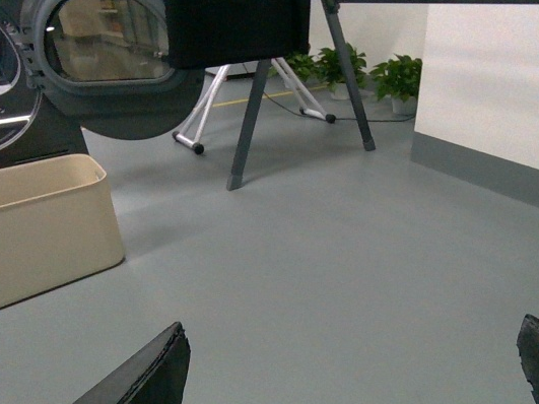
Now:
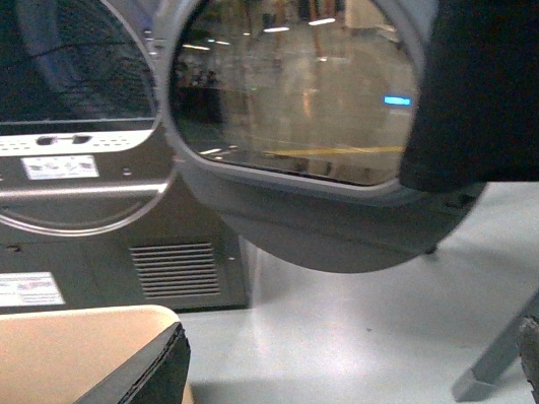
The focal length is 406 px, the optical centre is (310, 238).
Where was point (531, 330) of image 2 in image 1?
on the gripper
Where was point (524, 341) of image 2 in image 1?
on the gripper
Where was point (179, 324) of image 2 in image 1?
on the gripper
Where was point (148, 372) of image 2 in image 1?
on the gripper
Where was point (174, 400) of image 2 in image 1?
on the gripper
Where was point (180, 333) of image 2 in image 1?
on the gripper
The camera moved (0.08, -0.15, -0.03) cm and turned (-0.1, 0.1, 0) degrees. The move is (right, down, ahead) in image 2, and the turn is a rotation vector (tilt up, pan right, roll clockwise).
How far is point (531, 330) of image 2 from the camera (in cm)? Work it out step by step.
In image 1: it moves with the camera, so can't triangulate
Estimated depth ≈ 9.4 cm
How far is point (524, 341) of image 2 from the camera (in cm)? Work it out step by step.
In image 1: it moves with the camera, so can't triangulate
Estimated depth ≈ 9.7 cm
